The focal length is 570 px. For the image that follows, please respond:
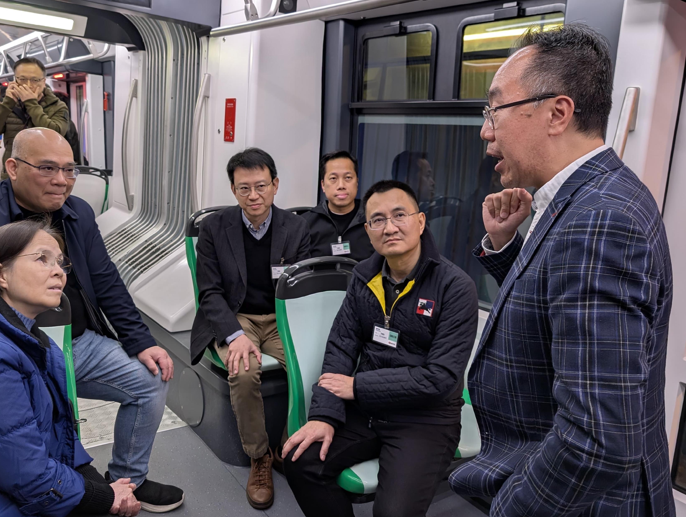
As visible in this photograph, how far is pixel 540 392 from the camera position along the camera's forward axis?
115 centimetres

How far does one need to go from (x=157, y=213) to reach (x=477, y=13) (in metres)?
3.67

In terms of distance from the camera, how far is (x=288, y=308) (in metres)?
2.57

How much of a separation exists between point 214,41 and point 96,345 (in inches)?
112

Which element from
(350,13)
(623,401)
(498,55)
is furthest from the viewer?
(498,55)

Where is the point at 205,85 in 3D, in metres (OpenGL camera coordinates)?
(-1.12, 1.40, -4.55)

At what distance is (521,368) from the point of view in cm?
115

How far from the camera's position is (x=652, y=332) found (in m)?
1.07

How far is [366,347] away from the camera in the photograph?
251 centimetres

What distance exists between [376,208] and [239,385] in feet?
3.90

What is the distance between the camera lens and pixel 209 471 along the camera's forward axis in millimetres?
3097

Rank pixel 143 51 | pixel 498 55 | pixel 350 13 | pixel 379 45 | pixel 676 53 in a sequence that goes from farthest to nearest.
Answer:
pixel 143 51, pixel 379 45, pixel 498 55, pixel 350 13, pixel 676 53

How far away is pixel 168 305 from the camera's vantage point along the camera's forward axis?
4205mm

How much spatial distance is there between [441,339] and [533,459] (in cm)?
123

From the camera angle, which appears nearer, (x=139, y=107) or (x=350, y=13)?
(x=350, y=13)

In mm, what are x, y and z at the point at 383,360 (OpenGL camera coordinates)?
(171, -433, -2410)

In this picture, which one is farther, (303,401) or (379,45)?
(379,45)

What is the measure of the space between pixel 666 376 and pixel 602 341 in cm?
187

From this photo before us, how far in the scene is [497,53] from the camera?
10.7 feet

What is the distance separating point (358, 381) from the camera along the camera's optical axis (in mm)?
2313

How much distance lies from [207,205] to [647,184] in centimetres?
342

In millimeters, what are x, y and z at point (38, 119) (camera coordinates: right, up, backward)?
(-2354, 1075, -4312)

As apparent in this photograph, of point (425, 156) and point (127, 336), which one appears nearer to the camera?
point (127, 336)
